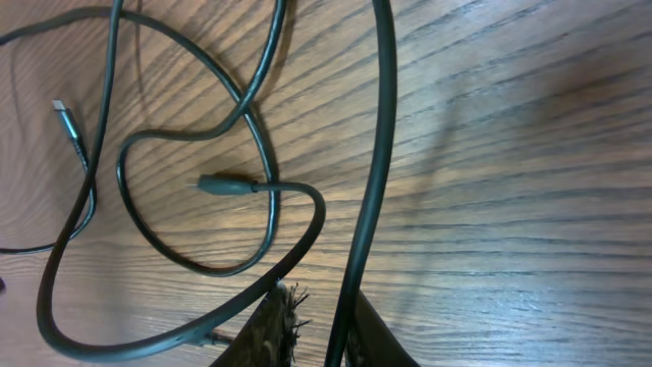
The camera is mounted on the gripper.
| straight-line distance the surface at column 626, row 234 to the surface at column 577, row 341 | 47 millimeters. |
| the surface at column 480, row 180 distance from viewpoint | 124 millimeters. |
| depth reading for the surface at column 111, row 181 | 253 millimeters. |
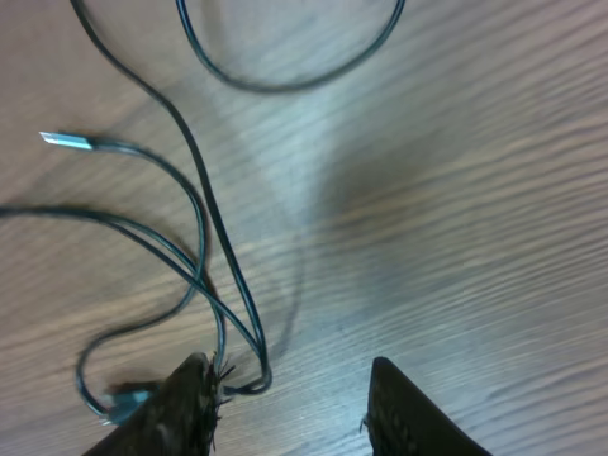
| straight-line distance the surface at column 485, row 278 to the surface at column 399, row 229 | 68 millimeters. |
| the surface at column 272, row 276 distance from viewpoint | 294 millimeters. |
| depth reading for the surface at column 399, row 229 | 279 millimeters. |
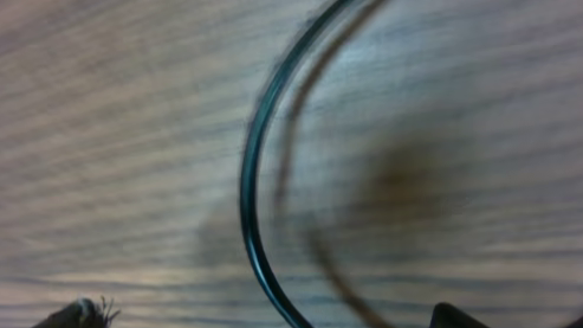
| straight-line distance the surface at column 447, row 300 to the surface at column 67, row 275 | 152 millimeters. |
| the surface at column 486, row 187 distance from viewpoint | 130 millimeters. |
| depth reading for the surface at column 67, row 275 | 157 millimeters. |
